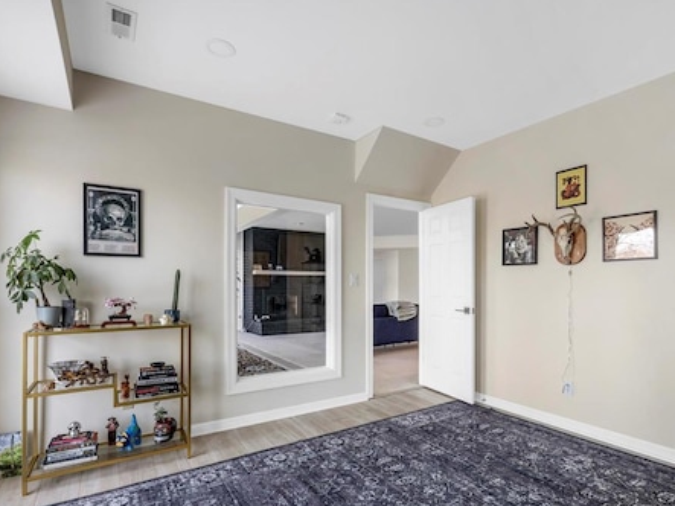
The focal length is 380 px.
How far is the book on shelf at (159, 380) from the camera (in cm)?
266.5
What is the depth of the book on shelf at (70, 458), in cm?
237.5
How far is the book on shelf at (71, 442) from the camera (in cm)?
245.5
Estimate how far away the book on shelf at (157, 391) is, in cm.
265.3
